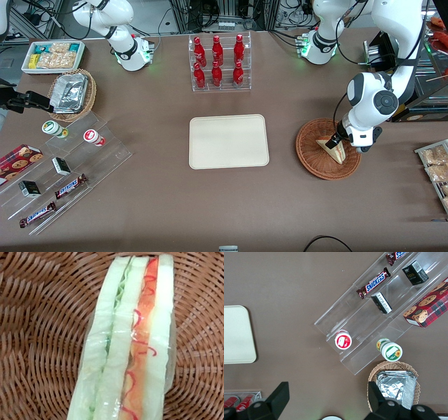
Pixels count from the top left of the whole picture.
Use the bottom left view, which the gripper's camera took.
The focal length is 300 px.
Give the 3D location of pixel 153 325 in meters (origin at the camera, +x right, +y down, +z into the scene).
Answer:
(0.025, -0.006, 0.182)

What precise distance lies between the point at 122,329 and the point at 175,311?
77 mm

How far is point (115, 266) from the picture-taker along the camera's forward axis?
0.221 meters

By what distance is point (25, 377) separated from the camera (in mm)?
274

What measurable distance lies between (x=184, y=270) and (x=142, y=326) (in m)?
0.085

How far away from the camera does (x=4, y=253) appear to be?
0.221 m

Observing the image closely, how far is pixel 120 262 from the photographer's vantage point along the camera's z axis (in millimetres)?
223

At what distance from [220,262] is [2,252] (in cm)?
16.3

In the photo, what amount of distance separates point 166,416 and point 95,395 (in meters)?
0.122

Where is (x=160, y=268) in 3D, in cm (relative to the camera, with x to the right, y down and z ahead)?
(3.5, -4.8, 21.2)

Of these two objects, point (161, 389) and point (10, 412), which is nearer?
point (161, 389)

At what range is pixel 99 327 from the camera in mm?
186

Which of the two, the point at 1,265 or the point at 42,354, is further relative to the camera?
the point at 42,354

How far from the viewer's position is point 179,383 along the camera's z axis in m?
0.252

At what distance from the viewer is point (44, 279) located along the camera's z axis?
25.6cm

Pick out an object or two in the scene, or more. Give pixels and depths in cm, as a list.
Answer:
- sandwich [124,392]: 15.7 cm

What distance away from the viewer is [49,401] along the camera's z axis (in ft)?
0.893

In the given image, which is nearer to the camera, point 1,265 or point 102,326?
point 102,326
